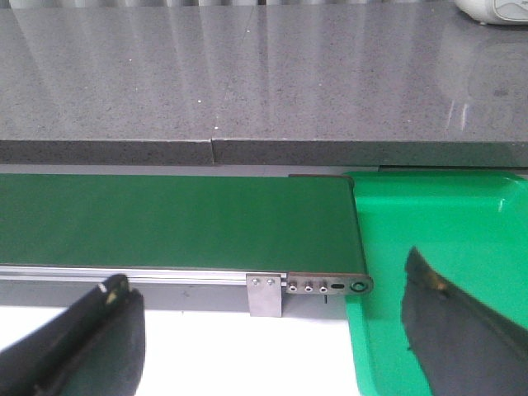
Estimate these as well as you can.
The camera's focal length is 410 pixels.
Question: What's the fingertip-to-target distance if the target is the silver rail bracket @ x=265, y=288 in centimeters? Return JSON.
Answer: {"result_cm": 28.7}

